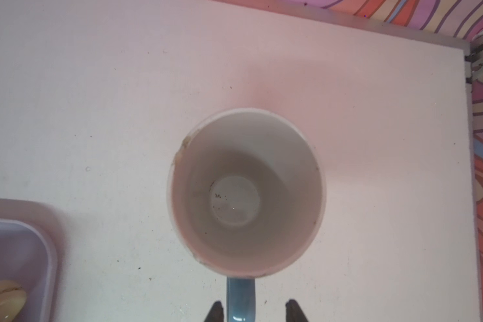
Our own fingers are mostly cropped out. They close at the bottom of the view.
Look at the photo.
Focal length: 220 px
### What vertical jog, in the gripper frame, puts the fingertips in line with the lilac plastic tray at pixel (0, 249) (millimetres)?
down: 33

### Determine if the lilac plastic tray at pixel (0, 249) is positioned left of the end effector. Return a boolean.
true

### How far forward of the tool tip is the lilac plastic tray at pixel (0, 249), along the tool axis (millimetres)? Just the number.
77

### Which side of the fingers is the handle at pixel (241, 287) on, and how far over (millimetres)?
left: 4

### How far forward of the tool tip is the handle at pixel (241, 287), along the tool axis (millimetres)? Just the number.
25

